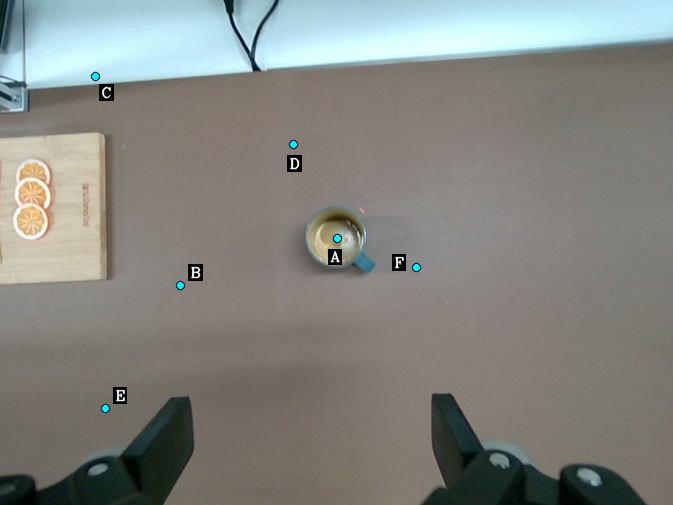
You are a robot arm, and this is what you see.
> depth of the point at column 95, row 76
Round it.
~67 cm
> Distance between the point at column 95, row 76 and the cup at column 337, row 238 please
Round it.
~48 cm
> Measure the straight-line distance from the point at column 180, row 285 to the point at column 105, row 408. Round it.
~23 cm
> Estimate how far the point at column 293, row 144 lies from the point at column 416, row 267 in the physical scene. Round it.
~27 cm
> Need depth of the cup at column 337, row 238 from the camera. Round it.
~63 cm
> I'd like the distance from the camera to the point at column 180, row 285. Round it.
~64 cm
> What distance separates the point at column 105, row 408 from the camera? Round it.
~64 cm
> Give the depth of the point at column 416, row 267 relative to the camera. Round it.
~63 cm
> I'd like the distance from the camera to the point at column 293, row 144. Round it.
~65 cm
